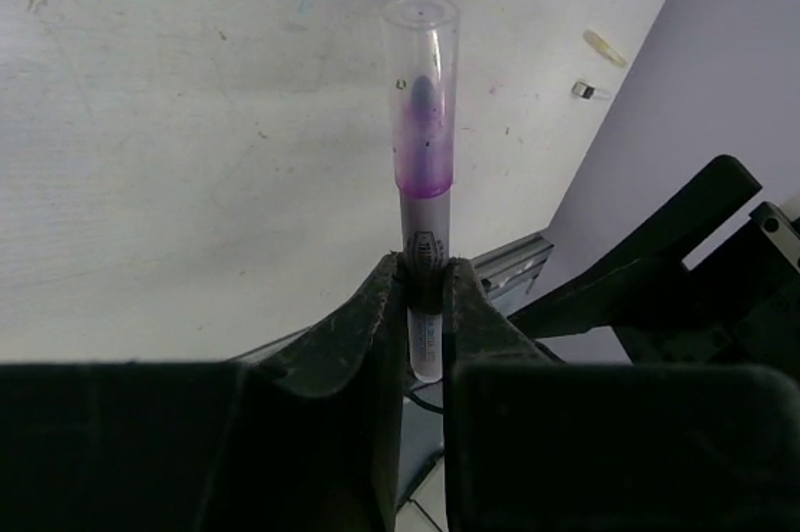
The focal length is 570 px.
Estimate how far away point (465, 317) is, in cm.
9.9
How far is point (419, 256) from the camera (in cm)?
13.0
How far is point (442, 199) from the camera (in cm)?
12.0
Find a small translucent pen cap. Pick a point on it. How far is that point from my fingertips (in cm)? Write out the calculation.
Where the fingertips would meet: pixel (429, 269), depth ≈ 14.9 cm
Small translucent pen cap: pixel (417, 23), depth ≈ 9.6 cm
Ahead = object depth − fingertip depth = 9.6 − 14.9 = -5.3 cm
Right of the fingertips ≈ 0.0 cm
Down from the fingertips ≈ -4.8 cm
Straight-line distance = √(ahead² + right² + down²) = √((-5.3)² + 0.0² + (-4.8)²) = 7.2 cm
